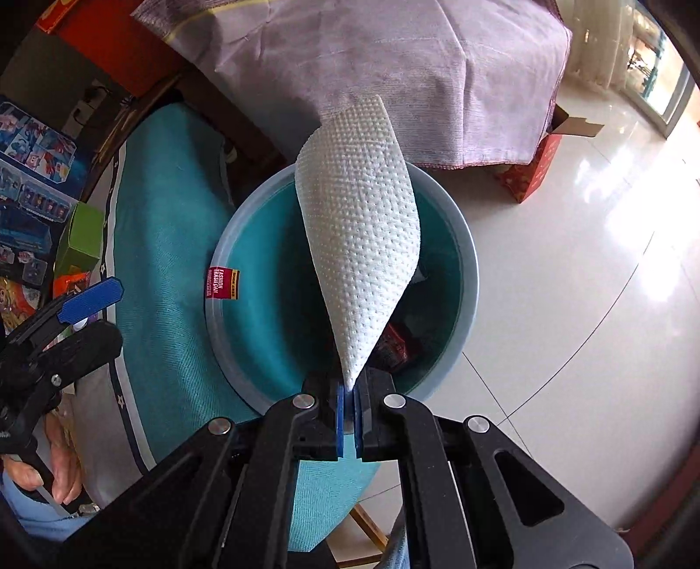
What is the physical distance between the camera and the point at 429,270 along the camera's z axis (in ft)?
0.984

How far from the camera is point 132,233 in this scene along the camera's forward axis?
23.0 centimetres

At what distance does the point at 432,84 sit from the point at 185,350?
0.315m

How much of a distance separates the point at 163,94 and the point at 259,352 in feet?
1.739

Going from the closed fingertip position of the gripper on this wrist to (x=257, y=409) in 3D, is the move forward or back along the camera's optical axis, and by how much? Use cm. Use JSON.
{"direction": "forward", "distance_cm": 5.8}

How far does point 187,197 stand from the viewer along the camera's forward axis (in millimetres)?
282

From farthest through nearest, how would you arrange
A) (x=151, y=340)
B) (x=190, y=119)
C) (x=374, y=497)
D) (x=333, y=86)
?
1. (x=374, y=497)
2. (x=190, y=119)
3. (x=333, y=86)
4. (x=151, y=340)

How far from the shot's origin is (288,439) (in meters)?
0.061

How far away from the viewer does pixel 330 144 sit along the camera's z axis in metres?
0.099

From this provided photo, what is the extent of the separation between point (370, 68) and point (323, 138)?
180 millimetres

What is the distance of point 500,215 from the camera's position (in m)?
0.578

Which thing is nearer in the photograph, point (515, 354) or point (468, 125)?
point (468, 125)

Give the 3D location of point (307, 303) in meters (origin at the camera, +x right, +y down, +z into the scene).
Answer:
(-0.055, 0.030, 0.377)

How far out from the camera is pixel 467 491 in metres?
0.050

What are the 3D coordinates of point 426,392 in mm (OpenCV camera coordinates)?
(50, 69, 153)

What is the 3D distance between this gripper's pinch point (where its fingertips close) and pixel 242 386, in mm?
122

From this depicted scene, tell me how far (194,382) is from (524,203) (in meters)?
0.748

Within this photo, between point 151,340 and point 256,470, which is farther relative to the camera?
point 151,340

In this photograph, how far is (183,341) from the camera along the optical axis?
177 mm

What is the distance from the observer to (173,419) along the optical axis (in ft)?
0.508

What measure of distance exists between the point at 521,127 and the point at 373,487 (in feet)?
2.535

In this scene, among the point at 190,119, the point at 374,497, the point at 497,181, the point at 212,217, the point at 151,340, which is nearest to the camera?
the point at 151,340

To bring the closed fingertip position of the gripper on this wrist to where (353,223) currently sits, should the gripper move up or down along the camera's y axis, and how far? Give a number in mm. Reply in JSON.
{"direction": "up", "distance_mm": 57}

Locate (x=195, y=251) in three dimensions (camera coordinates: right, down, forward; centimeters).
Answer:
(-15.8, -3.3, 24.9)

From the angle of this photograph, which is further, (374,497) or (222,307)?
(374,497)

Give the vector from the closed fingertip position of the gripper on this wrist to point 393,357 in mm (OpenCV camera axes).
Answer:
(64, 69, 231)

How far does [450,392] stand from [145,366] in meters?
0.556
